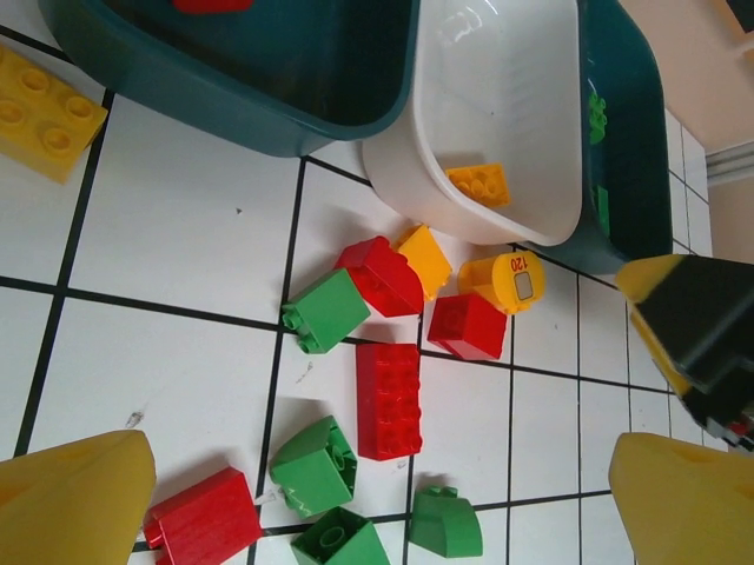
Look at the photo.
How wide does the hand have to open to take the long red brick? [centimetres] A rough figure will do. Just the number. 4
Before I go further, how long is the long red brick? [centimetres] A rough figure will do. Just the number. 6
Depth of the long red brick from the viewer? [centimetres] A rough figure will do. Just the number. 26
